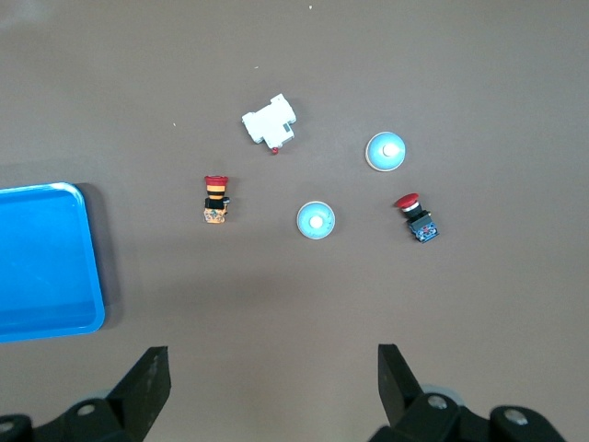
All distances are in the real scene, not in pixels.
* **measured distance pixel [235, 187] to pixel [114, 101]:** 248 millimetres
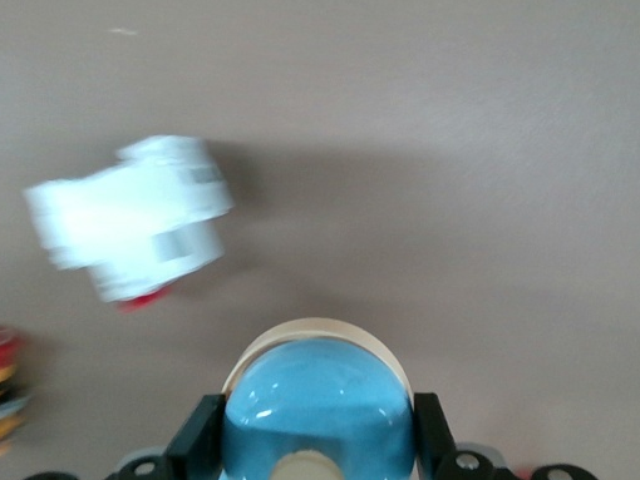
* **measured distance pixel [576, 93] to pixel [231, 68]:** 177 millimetres
